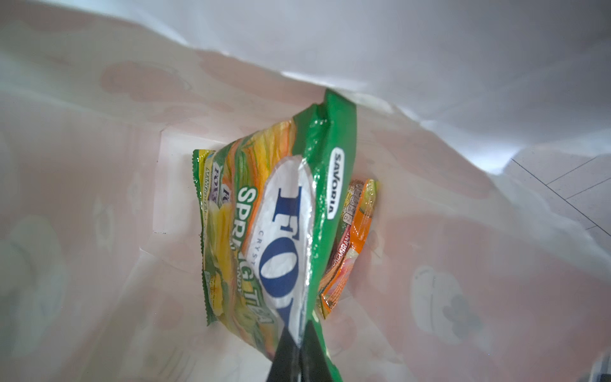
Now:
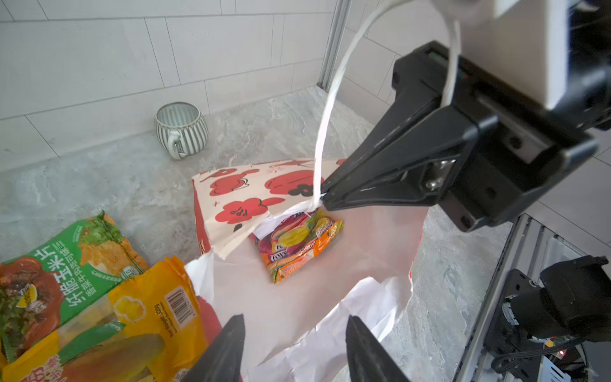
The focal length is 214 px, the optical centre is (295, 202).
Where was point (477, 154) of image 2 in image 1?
moved
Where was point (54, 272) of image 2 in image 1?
out of view
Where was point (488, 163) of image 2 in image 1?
moved
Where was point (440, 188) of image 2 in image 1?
moved
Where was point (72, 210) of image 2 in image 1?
out of view
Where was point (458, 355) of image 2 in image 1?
out of view
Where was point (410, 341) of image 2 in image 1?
out of view
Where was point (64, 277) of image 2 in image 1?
out of view
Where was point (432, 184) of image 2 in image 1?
moved
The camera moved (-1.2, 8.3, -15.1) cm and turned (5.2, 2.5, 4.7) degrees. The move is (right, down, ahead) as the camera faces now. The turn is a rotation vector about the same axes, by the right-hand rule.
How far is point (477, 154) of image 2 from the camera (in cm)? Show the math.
Match in image 1: it moved, so can't triangulate
Depth by eye ≈ 12.4 cm
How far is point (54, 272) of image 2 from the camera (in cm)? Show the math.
Match in image 1: out of view, so can't triangulate
Depth by eye ≈ 27.9 cm
